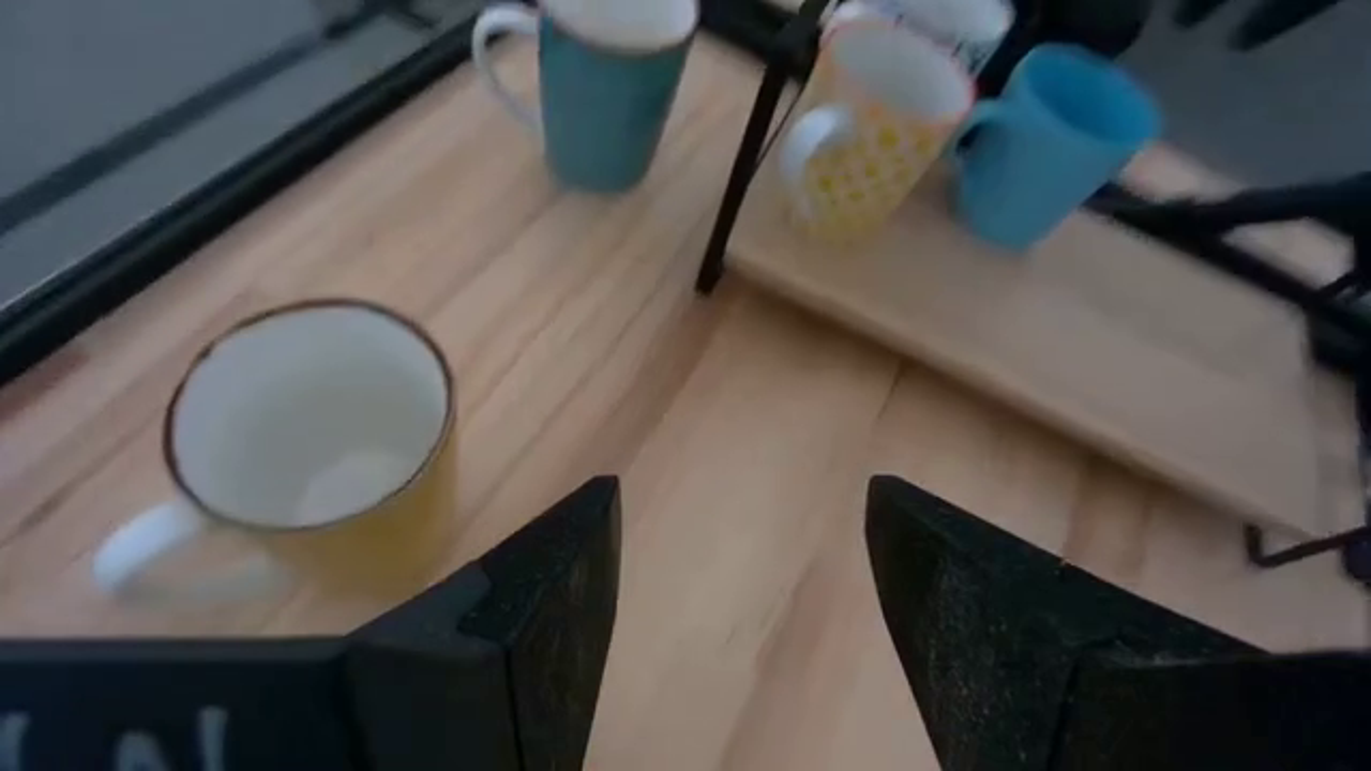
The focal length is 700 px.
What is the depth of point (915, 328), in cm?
42.2
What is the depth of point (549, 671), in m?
0.068
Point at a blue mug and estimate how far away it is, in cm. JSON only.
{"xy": [1016, 189], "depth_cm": 43.6}
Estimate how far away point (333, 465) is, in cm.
24.5
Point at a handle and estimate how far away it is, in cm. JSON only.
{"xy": [163, 527], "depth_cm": 22.8}
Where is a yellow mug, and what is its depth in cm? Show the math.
Location: (892, 93)
Opposite edges: (809, 110), (932, 160)
Apparent size = sqrt((932 - 809)**2 + (160 - 110)**2) = 133 px
Real size ~ 7.3 cm
Depth = focal length * real size / apparent size = 700 * 7.3 / 133 = 38.4 cm
